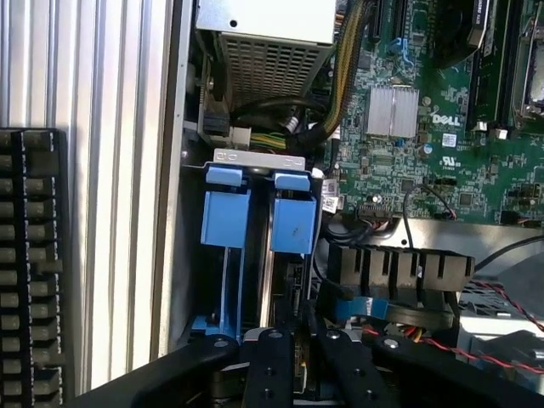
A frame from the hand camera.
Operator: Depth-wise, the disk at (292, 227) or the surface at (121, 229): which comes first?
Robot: the disk at (292, 227)
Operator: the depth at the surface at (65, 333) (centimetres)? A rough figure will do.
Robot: 30 centimetres
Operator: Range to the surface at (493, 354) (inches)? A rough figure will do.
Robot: 8 inches
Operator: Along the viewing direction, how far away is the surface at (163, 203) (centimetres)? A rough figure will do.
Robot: 15 centimetres
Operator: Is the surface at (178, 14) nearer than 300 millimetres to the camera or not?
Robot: yes
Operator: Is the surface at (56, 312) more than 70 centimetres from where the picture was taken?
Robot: no
